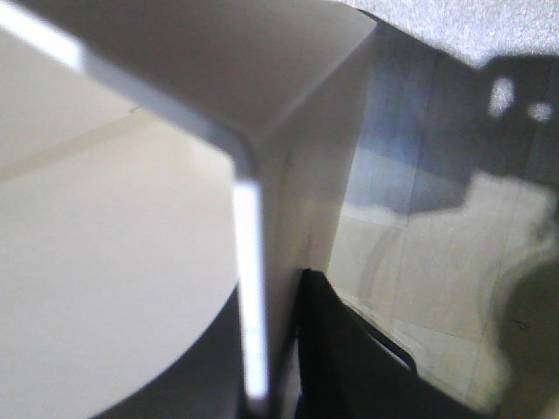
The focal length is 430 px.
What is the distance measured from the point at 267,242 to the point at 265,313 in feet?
0.10

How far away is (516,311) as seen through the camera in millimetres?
641

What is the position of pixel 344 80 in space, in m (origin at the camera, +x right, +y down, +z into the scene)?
(0.019, -0.034, 0.128)

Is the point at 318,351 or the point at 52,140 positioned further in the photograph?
the point at 52,140

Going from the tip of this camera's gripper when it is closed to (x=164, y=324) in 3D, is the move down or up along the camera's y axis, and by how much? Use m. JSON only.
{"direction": "down", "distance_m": 0.045}

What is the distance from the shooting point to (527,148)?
0.57 m

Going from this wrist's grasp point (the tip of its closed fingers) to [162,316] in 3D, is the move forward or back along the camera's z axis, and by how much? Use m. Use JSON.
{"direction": "forward", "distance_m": 0.135}

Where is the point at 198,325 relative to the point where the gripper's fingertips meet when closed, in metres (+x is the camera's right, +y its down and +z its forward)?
(-0.050, 0.048, 0.140)

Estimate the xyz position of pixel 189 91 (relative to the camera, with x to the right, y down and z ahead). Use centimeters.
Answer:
(-1.4, -1.6, 6.7)

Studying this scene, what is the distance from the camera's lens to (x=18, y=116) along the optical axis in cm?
36.7

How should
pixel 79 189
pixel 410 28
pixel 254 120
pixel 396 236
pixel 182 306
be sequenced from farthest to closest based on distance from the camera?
pixel 396 236, pixel 410 28, pixel 79 189, pixel 182 306, pixel 254 120

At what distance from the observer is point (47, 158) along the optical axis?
39.1 centimetres

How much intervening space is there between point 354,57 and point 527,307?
0.63m

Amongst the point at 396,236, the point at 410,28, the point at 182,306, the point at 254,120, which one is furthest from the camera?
the point at 396,236

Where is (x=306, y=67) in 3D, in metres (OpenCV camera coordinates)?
(0.006, -0.029, 0.098)

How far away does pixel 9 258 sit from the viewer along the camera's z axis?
269 mm

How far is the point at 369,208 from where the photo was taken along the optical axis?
0.67 metres

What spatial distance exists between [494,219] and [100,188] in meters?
0.52

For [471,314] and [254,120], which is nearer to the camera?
[254,120]

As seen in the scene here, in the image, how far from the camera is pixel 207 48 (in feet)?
0.28

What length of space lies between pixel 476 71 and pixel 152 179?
420 millimetres

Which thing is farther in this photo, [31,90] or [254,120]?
[31,90]

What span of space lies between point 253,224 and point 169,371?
0.095 feet

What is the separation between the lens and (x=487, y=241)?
2.058 feet

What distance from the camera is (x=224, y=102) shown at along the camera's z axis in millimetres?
68

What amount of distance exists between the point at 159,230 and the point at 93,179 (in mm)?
95

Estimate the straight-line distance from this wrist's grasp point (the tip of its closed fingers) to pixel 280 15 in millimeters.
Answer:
88
